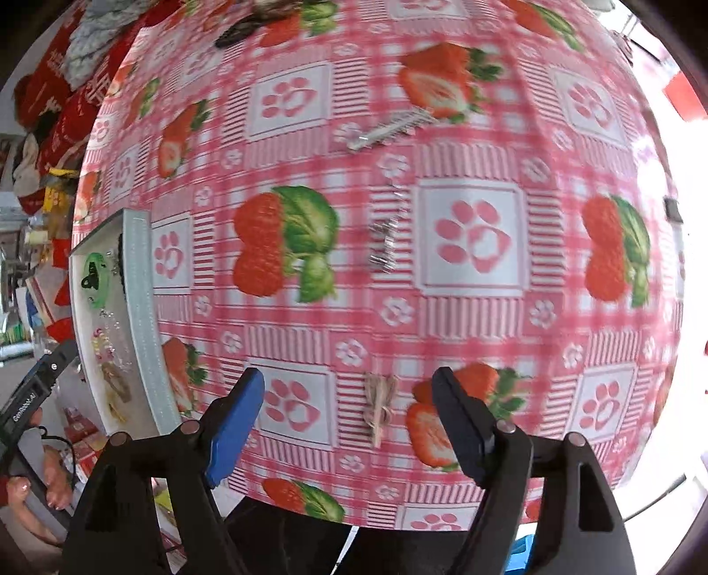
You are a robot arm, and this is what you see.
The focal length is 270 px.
Operator: Estimate depth: the spot at pixel (329, 272). A rough figure will do. Tell me briefly.
Robot: Depth: 18 cm.
Operator: Which of the spot at pixel (435, 492) and the spot at pixel (526, 232) is at the front, depth-wise? Tell me briefly.
Robot: The spot at pixel (526, 232) is closest.
Operator: What distance separates the spot at pixel (353, 346) from the camera? A rough figure will do. Tell me briefly.
Robot: Looks like 18 cm.
Operator: How far into the scene is the spot at pixel (343, 335), counting from the camera? A rough figure will do. Tell me briefly.
Robot: I'd say 18 cm.
